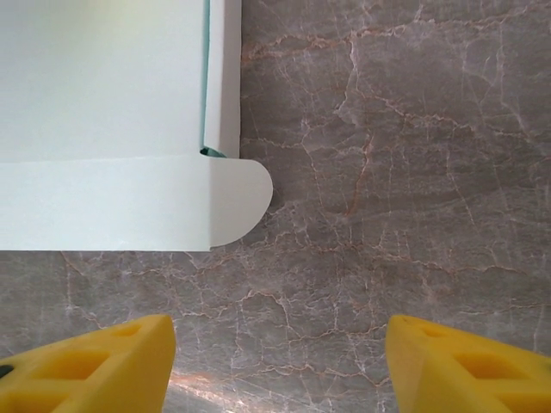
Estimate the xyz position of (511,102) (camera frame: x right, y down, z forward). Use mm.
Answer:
(111, -48, 158)

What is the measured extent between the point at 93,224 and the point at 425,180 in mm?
154

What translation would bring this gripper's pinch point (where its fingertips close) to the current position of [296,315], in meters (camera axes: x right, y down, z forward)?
(0.008, 0.020, 0.071)

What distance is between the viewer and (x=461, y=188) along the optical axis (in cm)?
15.8

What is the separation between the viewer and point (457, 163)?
160 millimetres

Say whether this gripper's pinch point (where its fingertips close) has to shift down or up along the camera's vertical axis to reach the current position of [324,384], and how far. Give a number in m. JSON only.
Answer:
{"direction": "down", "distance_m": 0.051}

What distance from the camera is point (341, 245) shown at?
16.5 centimetres

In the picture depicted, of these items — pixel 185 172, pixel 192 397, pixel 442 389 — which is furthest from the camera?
pixel 192 397

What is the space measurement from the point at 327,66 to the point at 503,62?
0.08m

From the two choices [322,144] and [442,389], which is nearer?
[442,389]

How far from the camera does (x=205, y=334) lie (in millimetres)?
171

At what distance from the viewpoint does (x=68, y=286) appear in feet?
0.61

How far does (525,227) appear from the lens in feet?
0.50

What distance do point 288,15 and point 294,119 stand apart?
5.9 centimetres

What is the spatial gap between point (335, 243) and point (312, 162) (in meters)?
0.04

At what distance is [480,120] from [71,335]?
0.787 feet

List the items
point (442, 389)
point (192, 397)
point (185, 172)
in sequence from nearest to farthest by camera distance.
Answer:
point (442, 389) < point (185, 172) < point (192, 397)

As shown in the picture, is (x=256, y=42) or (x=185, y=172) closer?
(x=185, y=172)

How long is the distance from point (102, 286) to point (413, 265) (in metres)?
0.16

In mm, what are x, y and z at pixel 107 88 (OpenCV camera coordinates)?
(-103, -69, 200)

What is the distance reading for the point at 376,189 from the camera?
0.17 meters

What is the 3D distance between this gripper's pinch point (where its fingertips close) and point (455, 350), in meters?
0.04

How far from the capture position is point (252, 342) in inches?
6.57

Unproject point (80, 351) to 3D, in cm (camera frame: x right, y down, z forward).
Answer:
(-4.2, 3.2, 7.1)

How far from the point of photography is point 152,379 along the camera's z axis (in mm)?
81

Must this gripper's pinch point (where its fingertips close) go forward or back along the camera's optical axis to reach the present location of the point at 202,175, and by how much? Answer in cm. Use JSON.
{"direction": "forward", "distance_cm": 5.0}

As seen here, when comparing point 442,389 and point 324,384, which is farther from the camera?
point 324,384
